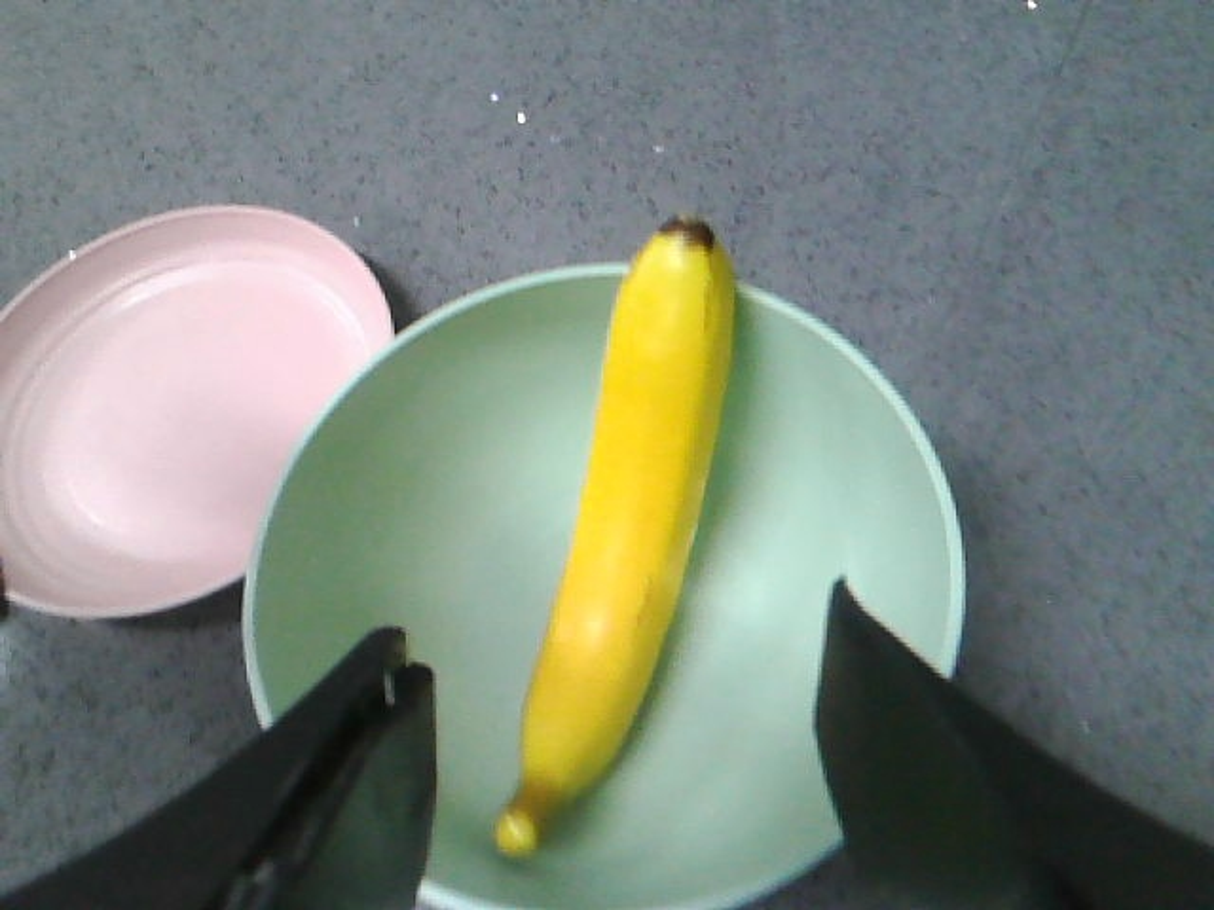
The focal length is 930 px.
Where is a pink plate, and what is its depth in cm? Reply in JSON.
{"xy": [175, 351], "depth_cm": 42.8}
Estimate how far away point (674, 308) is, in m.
0.268
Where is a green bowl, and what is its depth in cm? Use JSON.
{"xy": [423, 512], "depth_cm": 32.8}
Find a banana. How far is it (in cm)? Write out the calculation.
Pixel: (672, 317)
Endpoints: (566, 804), (699, 220)
Size in pixels = sqrt((699 - 566)^2 + (804 - 220)^2) = 599 px
True size: about 17.2 cm
Distance from the camera = focal length * true size / size in pixels = 930 * 17.2 / 599 = 26.7 cm
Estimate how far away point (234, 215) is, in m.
0.430
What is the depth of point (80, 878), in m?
0.065
